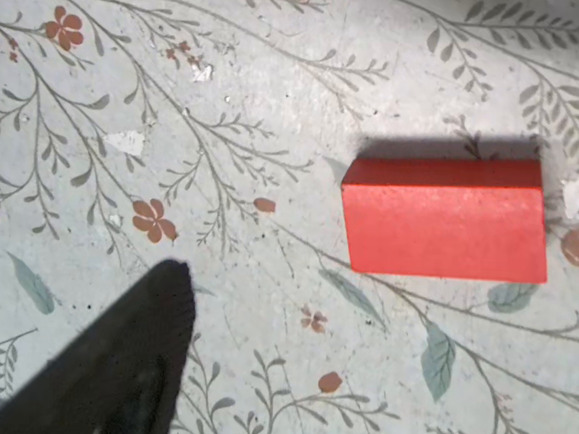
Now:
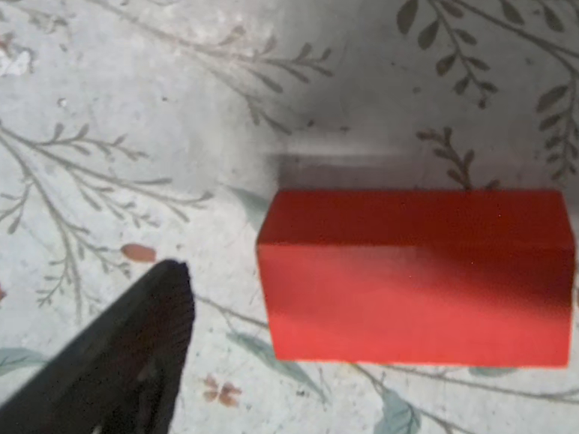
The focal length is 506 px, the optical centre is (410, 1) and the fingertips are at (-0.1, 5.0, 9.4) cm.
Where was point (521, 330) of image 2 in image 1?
[514, 253]
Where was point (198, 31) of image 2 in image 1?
[309, 52]
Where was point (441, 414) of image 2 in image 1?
[470, 346]
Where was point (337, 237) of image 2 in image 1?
[392, 184]
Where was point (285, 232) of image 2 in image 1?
[359, 179]
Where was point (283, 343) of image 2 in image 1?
[357, 259]
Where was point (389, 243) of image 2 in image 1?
[425, 187]
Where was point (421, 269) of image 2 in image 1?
[446, 207]
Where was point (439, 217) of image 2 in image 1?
[457, 173]
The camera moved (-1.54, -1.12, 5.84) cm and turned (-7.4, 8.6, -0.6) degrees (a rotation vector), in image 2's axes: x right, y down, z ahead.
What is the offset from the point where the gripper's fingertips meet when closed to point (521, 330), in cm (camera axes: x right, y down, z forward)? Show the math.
Same point in image 1: (514, 253)
Lens distortion: small
With the camera's turn undone = (514, 253) rotated by (7.4, -8.6, 0.6) degrees = (431, 173)
Shift in y = 173 − 330 = -157 px
Pixels from centre = 173 − 1 = 172 px
Depth = (focal length × move down − pixels from centre × move ahead) ÷ shift = (506 × (-1.12) − 172 × 5.84) ÷ (-157) = (-566.72 − 1004.48) ÷ (-157) = -1571.2 ÷ (-157) = 10.0 cm
Right of the camera ≈ 2.2 cm
Down from the camera ≈ 6.1 cm
Offset = (right, down, depth) − fingertips = (2.2, 6.1, 10.0) − (-0.1, 5.0, 9.4) = (2.3, 1.1, 0.6) cm
If I closed now, would that point be between the fingertips? maybe
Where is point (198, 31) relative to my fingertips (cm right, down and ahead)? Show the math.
Same point in image 1: (309, 52)
Lens distortion: small, but non-square pixels can throw off triangulation
Depth by eye ≈ 9.8 cm
Right of the camera = (x − centre x) × depth ÷ focal length = (198 − 410) × 9.8 ÷ 506 = -4.1 cm
Down from the camera = (y − centre y) × depth ÷ focal length = (31 − 1) × 9.8 ÷ 506 = 0.6 cm
Offset = (right, down, depth) − fingertips = (-4.1, 0.6, 9.8) − (-0.1, 5.0, 9.4) = (-4.0, -4.4, 0.4) cm
If I closed now, would that point be between the fingertips? no
